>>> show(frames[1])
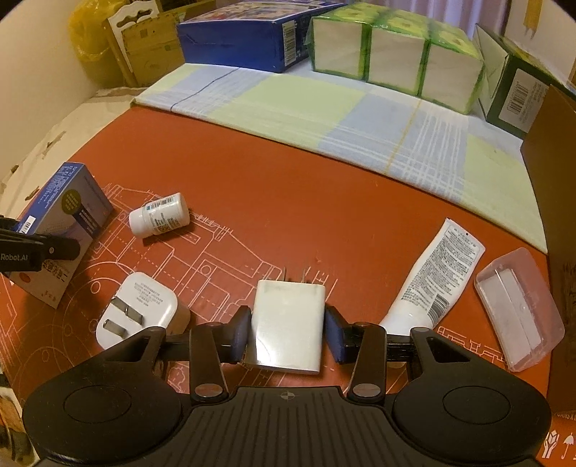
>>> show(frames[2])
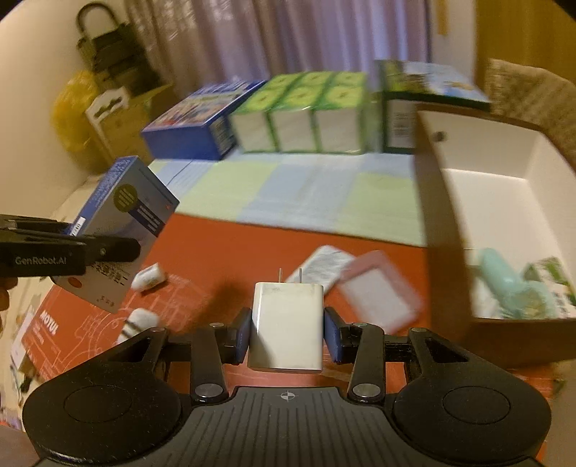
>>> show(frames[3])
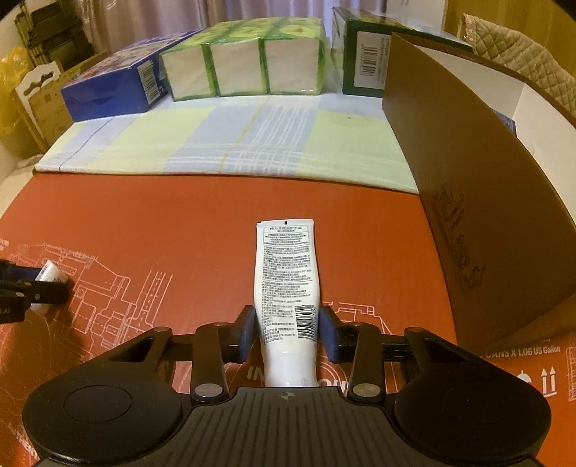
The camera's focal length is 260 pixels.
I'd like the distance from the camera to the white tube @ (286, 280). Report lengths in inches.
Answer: roughly 6.3 inches
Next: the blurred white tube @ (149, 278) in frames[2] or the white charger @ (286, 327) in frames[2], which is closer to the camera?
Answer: the white charger
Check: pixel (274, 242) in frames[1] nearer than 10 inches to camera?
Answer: yes
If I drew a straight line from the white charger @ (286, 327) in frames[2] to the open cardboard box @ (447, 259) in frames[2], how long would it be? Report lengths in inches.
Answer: roughly 6.3 inches
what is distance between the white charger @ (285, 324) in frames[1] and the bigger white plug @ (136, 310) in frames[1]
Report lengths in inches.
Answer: roughly 3.6 inches
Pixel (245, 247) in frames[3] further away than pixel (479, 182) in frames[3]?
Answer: yes
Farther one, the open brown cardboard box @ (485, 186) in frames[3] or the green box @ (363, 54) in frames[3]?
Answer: the green box
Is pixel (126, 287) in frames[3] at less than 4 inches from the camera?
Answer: no
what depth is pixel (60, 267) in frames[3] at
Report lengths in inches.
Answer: roughly 7.8 inches
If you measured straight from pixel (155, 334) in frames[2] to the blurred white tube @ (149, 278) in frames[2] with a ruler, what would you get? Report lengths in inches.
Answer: roughly 11.3 inches
